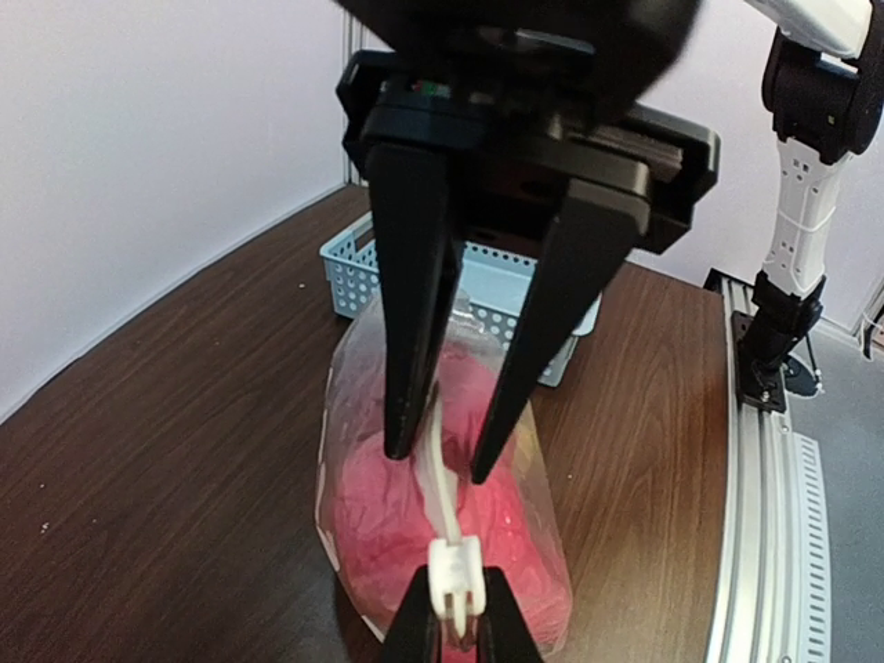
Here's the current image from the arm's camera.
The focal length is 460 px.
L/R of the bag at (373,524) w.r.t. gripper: left
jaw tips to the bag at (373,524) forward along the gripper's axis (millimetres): 26
